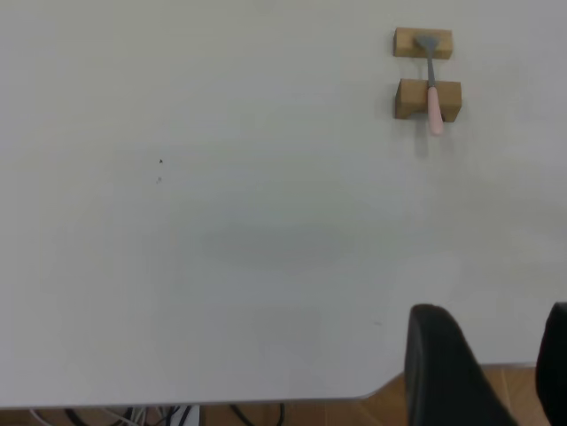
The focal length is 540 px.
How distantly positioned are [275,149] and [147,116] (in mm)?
140

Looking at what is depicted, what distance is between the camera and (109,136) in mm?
560

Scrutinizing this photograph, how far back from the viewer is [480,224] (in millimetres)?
515

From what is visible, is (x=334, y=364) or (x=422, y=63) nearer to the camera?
(x=334, y=364)

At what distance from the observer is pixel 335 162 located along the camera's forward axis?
545 mm

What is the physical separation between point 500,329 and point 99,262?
1.187 ft

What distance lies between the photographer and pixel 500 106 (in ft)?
1.883

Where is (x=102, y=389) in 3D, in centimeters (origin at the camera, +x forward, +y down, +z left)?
(45.4, 14.1, 15.5)

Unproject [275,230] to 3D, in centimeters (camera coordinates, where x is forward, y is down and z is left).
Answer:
(51.4, 1.0, 1.3)

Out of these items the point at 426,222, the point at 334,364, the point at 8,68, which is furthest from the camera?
the point at 8,68

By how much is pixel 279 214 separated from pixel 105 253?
16.5 centimetres

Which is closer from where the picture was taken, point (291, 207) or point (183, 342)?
point (183, 342)

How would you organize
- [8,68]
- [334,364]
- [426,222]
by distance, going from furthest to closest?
1. [8,68]
2. [426,222]
3. [334,364]

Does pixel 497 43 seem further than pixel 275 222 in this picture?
Yes

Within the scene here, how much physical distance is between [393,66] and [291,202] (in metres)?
0.202

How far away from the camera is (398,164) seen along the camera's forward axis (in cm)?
54.4

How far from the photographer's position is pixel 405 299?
1.589 ft

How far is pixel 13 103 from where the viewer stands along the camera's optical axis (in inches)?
22.77

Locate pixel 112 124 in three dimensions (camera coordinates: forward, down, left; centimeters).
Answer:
(56.6, -9.8, 18.4)

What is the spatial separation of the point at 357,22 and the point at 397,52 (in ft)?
0.210

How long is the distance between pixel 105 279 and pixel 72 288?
30 mm

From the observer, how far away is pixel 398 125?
1.850 ft

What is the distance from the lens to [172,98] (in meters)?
0.580
